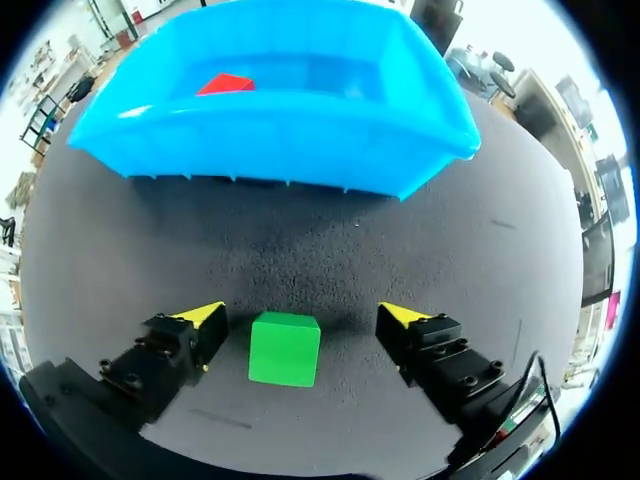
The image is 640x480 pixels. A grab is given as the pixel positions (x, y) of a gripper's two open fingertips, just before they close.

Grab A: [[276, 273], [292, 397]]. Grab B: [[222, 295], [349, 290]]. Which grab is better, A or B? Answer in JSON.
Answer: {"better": "A", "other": "slips"}

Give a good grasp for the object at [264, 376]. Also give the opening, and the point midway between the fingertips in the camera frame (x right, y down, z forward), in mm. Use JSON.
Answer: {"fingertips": [[240, 336], [337, 343]], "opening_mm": 52, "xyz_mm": [-11, 57, 100]}

